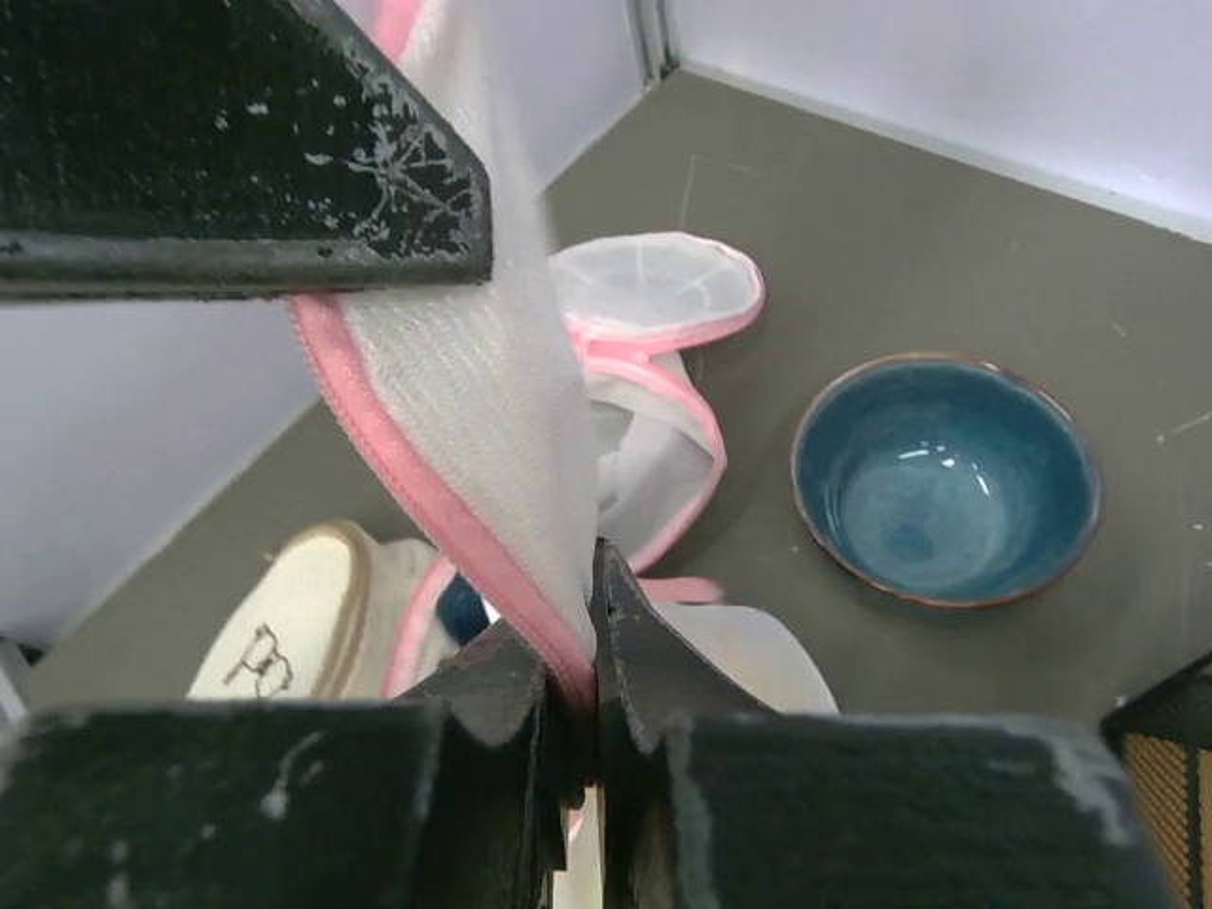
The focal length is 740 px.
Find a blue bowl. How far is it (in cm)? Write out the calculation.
Location: (944, 478)
Edges: (916, 599), (976, 362)
Size in the image = √((976 − 916)² + (599 − 362)²) = 244 px
Real size ≈ 12.7 cm
Distance = focal length × real size ÷ size in the image = 740 × 12.7 ÷ 244 = 38.5 cm
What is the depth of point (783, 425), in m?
0.465
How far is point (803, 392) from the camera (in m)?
0.474
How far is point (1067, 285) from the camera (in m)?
0.475
